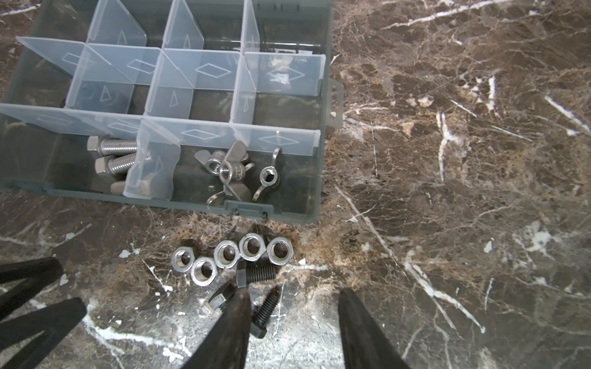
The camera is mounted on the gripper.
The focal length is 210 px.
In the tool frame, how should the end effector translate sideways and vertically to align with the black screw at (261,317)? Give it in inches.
left: 1.1in, down: 3.6in
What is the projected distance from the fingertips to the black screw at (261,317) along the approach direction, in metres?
around 0.050m
